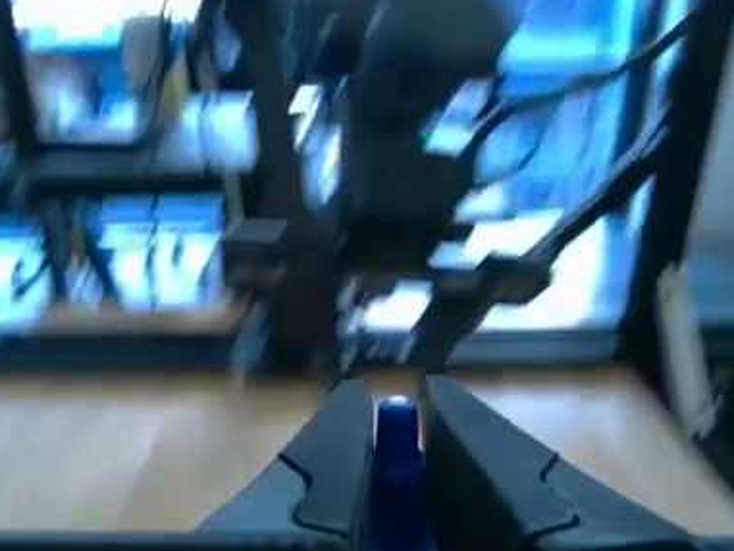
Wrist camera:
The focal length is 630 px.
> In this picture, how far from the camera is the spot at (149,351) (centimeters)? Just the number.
66.3
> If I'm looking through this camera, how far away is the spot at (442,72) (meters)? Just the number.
0.314
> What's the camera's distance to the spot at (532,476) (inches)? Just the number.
2.8
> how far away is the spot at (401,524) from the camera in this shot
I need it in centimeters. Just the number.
9.7
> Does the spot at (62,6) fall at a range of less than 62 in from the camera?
Yes.
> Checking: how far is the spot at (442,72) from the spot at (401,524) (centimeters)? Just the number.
25.9
